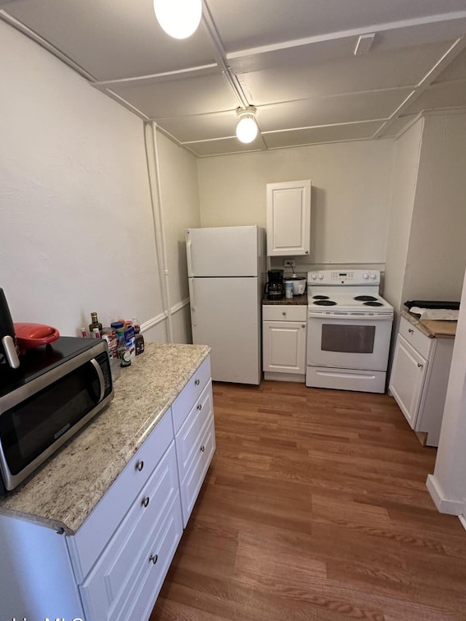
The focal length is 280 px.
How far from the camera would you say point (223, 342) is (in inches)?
108

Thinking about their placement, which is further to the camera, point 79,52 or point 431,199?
point 431,199

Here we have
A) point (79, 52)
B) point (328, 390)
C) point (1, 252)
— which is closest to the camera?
point (1, 252)

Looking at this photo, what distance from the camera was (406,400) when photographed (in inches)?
87.0

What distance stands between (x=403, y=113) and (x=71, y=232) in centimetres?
245

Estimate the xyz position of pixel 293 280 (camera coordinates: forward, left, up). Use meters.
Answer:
(2.94, -0.63, 0.32)

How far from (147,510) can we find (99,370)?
0.53m

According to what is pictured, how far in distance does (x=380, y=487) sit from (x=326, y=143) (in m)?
2.87

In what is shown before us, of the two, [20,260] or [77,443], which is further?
[20,260]

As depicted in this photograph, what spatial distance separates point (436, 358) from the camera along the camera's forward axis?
186 centimetres

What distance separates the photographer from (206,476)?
1.79 m

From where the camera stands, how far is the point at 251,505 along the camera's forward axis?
1.60 metres

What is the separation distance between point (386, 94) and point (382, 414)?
2309 millimetres

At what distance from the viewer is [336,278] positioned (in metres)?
2.96

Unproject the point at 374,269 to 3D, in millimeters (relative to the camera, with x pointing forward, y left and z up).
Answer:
(2946, -1454, 432)

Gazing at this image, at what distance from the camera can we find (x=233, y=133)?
7.66 feet

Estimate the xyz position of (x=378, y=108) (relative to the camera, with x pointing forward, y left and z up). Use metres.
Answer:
(1.99, -1.02, 1.42)

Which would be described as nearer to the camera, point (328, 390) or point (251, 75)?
point (251, 75)

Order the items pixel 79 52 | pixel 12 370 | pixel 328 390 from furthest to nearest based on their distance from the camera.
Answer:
pixel 328 390 → pixel 79 52 → pixel 12 370

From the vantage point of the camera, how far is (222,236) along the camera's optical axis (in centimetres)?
249

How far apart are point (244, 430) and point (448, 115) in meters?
2.80

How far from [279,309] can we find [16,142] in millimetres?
2167

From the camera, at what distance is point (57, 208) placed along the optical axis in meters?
1.27
